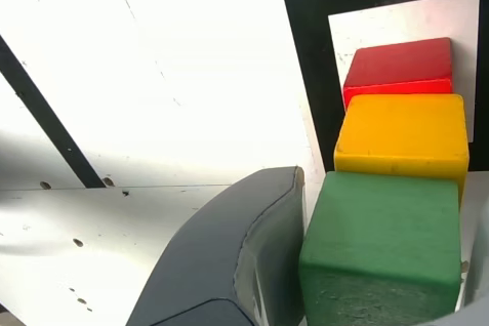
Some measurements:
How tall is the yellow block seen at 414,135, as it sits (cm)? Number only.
8.1
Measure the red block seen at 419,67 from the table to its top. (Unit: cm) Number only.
4.0
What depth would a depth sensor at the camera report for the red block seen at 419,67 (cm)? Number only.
15.1
